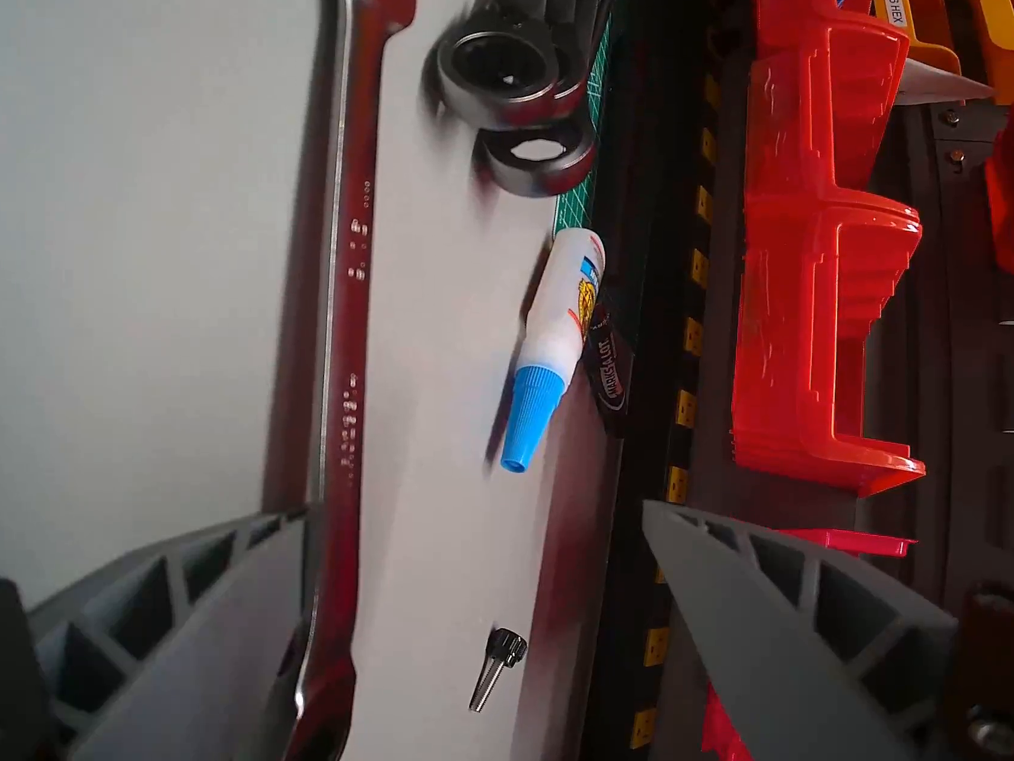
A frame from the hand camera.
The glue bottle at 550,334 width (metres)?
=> around 0.024 m
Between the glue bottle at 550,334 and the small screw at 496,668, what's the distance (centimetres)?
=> around 13.0 cm
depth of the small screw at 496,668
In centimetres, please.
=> around 21.9 cm
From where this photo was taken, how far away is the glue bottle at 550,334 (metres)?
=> around 0.219 m
